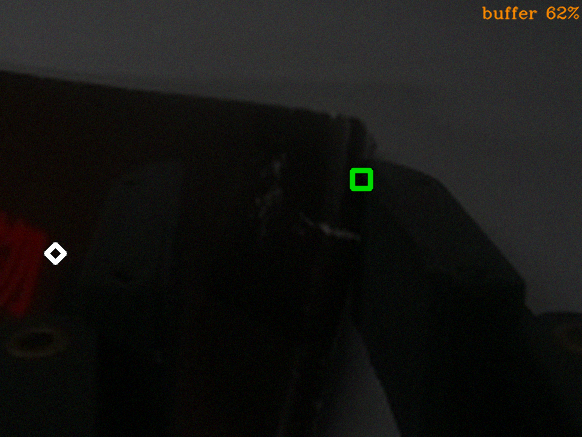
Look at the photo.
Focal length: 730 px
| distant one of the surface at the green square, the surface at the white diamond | surface at the white diamond |
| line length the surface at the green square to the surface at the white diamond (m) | 0.055 |
